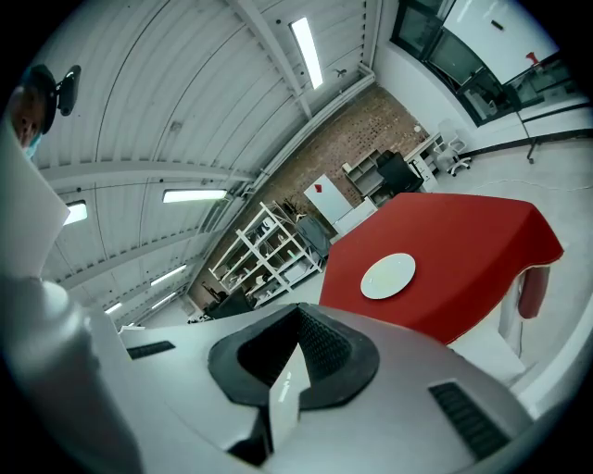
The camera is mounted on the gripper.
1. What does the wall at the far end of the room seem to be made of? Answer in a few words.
Reddish-brown brick
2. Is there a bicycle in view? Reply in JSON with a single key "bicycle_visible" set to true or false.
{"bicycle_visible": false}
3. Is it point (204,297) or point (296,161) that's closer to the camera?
Between point (204,297) and point (296,161), the one that comes first in depth is point (296,161).
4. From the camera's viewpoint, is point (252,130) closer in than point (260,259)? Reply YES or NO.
YES
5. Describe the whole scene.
This is a tilted, wide-angle view of a large workshop or office space with a ribbed white ceiling and long bright lights. A red-covered table with a round white plate-like disc on it stands near the gripper. Behind it are white shelves holding assorted items, desks and chairs, and there are windows at the upper right.
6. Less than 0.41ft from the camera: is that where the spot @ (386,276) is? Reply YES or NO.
NO
